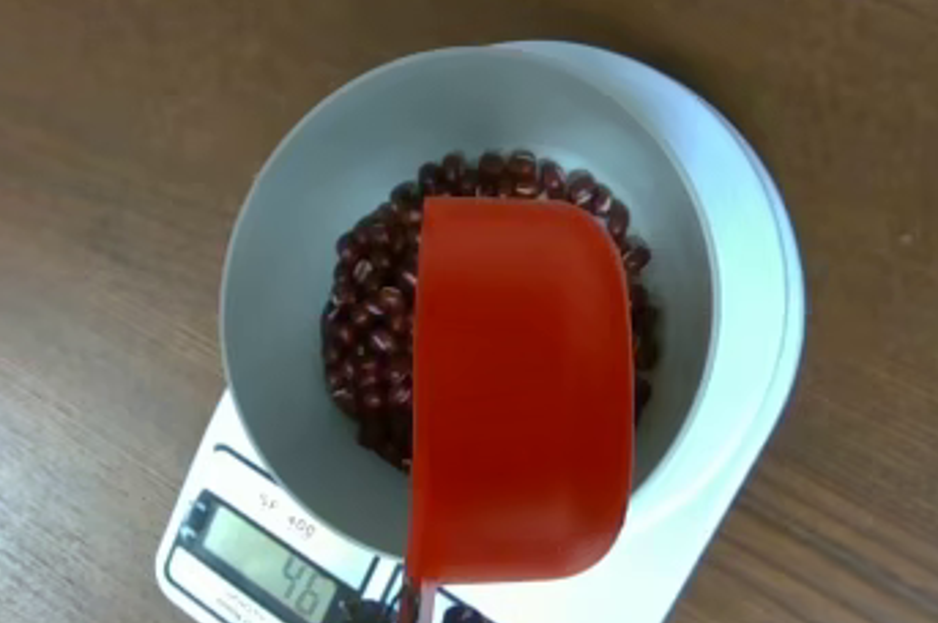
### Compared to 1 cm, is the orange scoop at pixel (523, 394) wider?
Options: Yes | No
Yes

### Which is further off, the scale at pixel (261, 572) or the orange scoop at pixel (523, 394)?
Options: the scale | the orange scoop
the scale

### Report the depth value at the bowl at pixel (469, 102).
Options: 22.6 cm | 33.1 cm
22.6 cm

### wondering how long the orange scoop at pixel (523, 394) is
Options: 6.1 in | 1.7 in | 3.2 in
1.7 in

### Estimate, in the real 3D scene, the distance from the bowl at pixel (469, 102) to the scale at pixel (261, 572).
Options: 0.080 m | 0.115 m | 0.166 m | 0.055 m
0.166 m

